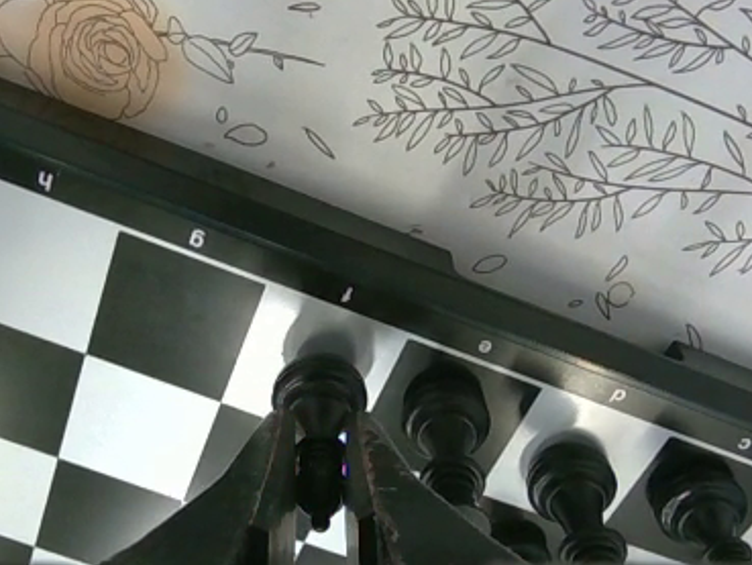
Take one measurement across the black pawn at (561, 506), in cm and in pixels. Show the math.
Real span ≈ 1.6 cm
Endpoints: (536, 510), (609, 500)
Span in the image = √((609 - 536)² + (510 - 500)²) = 74 px
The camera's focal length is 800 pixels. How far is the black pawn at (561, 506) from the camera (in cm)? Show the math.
Distance from the camera = focal length × real span / span in the image = 800 × 1.6 / 74 = 17.3 cm
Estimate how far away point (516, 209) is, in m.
0.170
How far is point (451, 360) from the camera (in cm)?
16.9
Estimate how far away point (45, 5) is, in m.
0.156
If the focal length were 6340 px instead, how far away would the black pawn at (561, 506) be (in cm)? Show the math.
Distance from the camera = focal length × real span / span in the image = 6340 × 1.6 / 74 = 137.1 cm
